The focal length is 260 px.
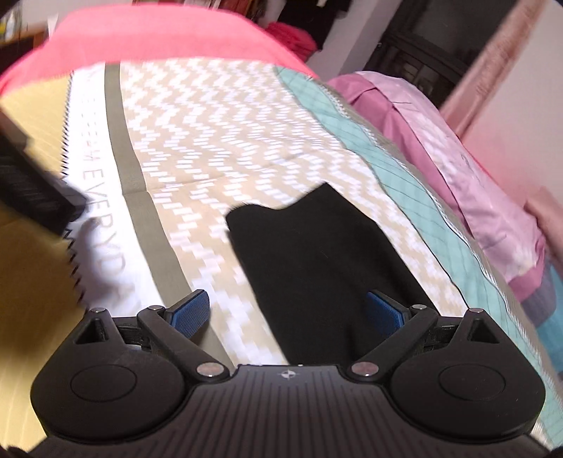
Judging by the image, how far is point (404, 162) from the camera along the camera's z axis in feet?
1.364

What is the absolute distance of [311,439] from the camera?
0.037m

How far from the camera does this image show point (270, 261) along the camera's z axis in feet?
0.646

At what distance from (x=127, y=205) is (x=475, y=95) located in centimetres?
162.4

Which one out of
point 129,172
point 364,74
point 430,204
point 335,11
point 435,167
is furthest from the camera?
point 335,11

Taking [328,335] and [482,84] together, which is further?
[482,84]

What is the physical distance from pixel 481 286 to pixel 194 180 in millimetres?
388

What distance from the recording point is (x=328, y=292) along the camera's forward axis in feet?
0.646

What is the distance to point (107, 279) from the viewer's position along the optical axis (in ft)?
0.447

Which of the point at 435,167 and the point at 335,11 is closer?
the point at 435,167

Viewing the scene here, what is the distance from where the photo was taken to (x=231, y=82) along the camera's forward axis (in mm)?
353

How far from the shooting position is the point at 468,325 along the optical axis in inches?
2.83

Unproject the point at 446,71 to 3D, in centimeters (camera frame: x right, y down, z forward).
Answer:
(101.3, -102.9, 125.1)

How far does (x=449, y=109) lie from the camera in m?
1.197

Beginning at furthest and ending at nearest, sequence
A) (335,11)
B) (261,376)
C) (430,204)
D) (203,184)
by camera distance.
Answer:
(335,11) > (430,204) > (203,184) > (261,376)

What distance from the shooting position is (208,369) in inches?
2.25

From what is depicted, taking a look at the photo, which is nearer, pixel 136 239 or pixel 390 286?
pixel 136 239

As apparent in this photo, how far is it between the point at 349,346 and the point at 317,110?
36.8 cm

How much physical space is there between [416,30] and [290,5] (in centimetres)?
92.3

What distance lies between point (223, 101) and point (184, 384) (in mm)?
352

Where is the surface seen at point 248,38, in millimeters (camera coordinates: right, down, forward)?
(-79, -375, 414)

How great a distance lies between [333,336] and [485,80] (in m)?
1.594

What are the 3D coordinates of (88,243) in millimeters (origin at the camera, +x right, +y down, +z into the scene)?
(-136, 8, 143)
